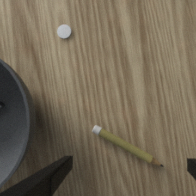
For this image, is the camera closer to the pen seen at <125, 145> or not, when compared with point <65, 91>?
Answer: Yep
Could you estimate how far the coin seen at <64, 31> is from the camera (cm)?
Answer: The coin seen at <64, 31> sits about 20.5 centimetres away.
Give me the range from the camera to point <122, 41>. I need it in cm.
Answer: It's roughly 18.9 centimetres from the lens.
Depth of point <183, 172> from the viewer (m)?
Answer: Looks like 0.164 metres.
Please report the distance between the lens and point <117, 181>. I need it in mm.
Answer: Its depth is about 182 millimetres.
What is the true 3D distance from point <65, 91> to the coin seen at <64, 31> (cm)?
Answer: My estimate is 8.2 centimetres.
